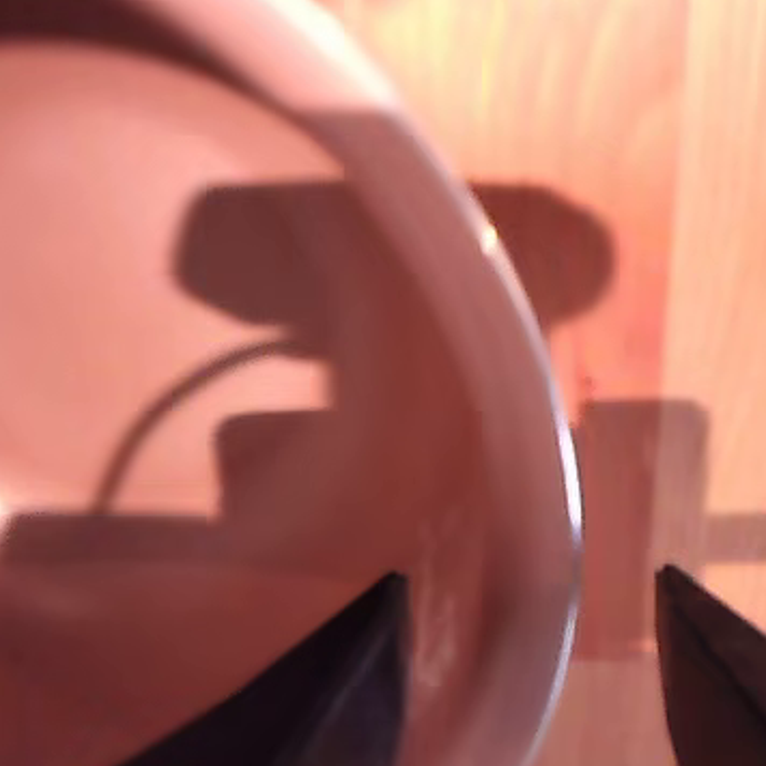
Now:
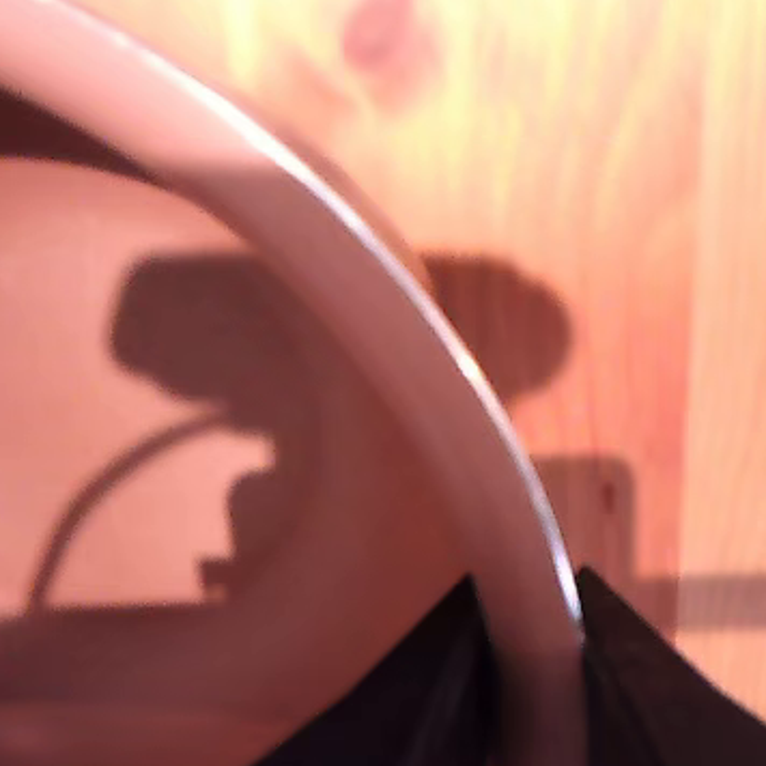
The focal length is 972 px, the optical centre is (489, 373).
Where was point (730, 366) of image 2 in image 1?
[711, 264]
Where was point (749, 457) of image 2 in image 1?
[728, 353]
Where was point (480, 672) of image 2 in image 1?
on the gripper
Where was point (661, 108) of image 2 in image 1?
[647, 1]
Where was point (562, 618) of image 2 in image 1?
moved
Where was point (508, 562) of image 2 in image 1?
moved
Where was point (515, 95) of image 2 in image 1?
out of view
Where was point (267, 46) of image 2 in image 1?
out of view
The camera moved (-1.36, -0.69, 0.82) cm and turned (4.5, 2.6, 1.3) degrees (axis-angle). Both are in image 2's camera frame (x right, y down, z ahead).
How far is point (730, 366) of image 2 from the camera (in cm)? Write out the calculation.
Match in image 1: (711, 264)
Lens distortion: small
With the camera's turn undone = (711, 264) rotated by (-4.5, -2.6, -1.3) degrees = (662, 337)
Parallax in x = 662 - 730 = -68 px
Pixels from centre = 662 - 489 = 173 px
Depth = (focal length * move right - pixels from centre * move ahead) / parallax = (972 * (-1.36) - 173 * 0.82) / (-68) = (-1321.92 - 141.86) / (-68) = -1463.78 / (-68) = 21.5 cm
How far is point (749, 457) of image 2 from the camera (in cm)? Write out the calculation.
Match in image 1: (728, 353)
Lens distortion: small
With the camera's turn undone = (728, 353) rotated by (-4.5, -2.6, -1.3) degrees = (682, 424)
Parallax in x = 682 - 749 = -67 px
Pixels from centre = 682 - 489 = 193 px
Depth = (focal length * move right - pixels from centre * move ahead) / parallax = (972 * (-1.36) - 193 * 0.82) / (-67) = (-1321.92 - 158.26) / (-67) = -1480.18 / (-67) = 22.1 cm
